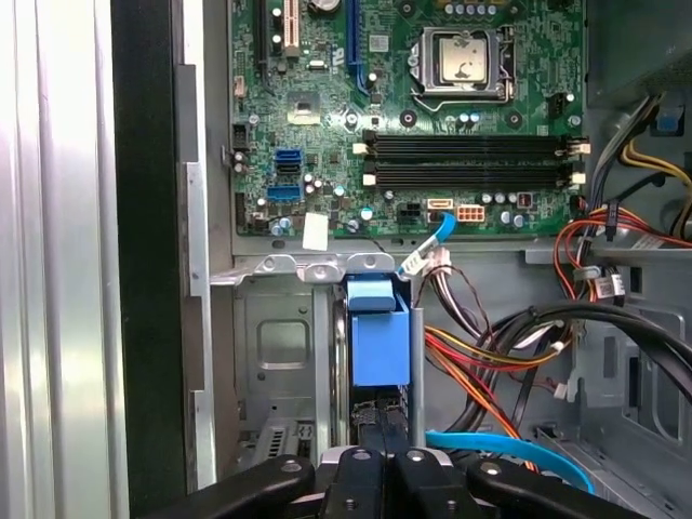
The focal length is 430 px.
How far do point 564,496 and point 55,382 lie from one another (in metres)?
0.335

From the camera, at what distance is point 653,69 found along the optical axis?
0.249 m

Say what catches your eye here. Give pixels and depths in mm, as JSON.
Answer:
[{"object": "disk", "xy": [380, 341], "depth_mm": 157}]

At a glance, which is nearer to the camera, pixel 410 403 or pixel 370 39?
pixel 410 403

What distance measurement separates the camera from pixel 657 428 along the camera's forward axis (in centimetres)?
29.6

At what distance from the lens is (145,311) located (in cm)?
13.6

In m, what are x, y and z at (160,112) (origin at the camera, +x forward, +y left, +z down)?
(0.134, 0.059, -0.048)

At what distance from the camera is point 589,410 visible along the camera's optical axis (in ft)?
0.977

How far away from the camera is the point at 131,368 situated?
136 mm

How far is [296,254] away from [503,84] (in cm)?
18.6

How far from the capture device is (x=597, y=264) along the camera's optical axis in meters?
0.277

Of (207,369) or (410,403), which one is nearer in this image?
(207,369)

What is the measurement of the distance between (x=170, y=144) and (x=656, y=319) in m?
0.261

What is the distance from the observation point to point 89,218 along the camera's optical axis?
30.3 cm

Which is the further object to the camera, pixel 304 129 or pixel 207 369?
pixel 304 129

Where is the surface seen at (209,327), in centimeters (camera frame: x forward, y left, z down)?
(14.5, 4.7, 2.1)

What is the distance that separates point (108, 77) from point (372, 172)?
20.2 cm

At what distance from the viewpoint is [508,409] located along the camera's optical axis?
0.311m
